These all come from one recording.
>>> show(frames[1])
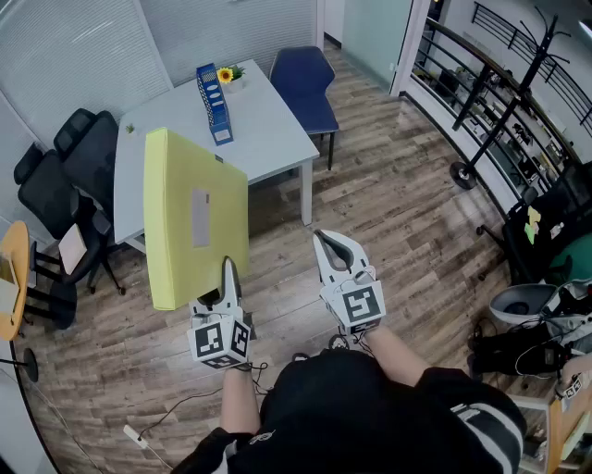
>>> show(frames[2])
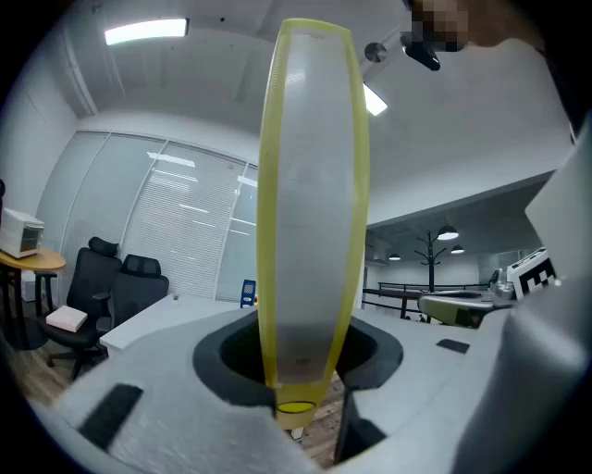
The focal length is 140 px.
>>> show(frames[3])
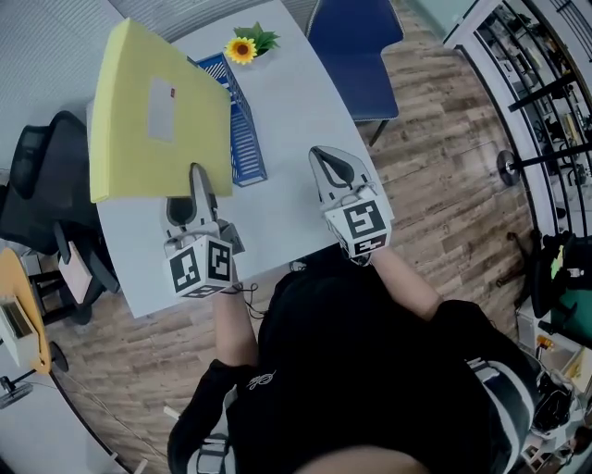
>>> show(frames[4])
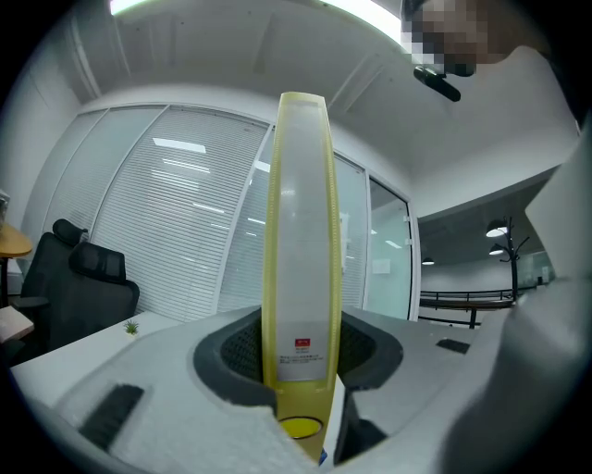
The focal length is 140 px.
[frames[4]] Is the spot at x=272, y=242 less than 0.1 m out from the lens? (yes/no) yes
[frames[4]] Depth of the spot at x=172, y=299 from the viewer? 0.61 m
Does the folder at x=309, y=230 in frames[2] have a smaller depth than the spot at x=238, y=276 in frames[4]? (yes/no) yes
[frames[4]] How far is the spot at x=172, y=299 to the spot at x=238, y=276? 0.42 m
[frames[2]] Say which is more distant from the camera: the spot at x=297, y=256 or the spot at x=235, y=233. the spot at x=235, y=233
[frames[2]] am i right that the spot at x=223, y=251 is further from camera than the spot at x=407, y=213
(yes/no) no
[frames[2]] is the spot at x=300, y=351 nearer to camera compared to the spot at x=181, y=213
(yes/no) yes
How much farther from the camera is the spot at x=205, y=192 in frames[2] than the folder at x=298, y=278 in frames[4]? 1.27 m
